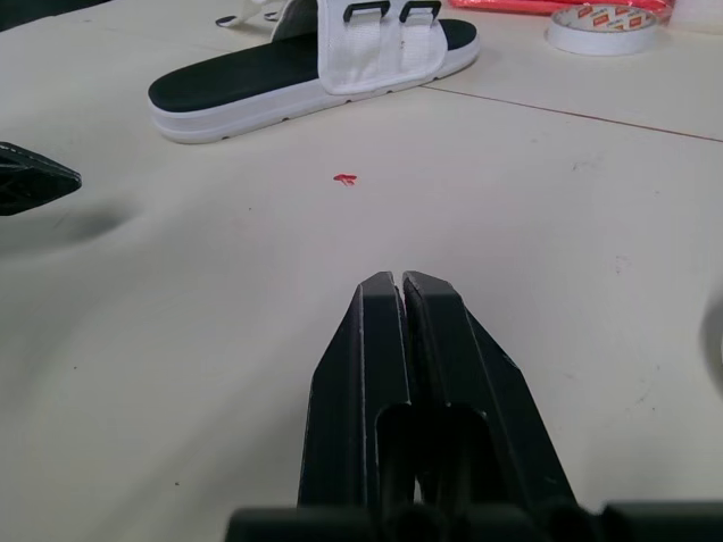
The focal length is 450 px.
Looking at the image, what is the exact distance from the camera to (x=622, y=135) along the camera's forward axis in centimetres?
28.1

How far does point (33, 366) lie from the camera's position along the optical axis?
0.586 ft

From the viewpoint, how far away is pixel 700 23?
38.2 centimetres

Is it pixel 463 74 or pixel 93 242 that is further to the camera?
pixel 463 74

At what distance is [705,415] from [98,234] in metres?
0.282

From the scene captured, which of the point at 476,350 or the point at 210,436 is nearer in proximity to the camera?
the point at 476,350

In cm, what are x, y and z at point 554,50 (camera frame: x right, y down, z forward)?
(17.8, -20.3, 40.5)

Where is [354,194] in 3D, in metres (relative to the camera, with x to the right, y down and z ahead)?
(-0.004, -0.043, 0.249)

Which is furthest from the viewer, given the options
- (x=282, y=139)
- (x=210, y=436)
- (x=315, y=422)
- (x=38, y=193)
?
(x=282, y=139)

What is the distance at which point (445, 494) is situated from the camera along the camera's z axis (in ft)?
0.208

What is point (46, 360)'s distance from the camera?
18.0cm

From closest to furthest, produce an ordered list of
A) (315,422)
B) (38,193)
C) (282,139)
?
(315,422) < (38,193) < (282,139)

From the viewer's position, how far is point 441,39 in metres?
0.334

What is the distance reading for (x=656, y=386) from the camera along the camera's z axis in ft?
0.506

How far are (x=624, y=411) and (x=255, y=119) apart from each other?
0.924ft

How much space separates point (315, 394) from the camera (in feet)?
0.213

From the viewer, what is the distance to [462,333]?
6.9cm

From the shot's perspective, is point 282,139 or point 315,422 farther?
point 282,139

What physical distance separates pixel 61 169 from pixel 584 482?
261mm

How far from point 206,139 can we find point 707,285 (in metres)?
0.297

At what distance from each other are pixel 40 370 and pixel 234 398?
85 millimetres

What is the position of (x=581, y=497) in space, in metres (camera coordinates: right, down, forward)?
(0.066, 0.068, 0.131)

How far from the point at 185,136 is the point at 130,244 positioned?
0.358 feet
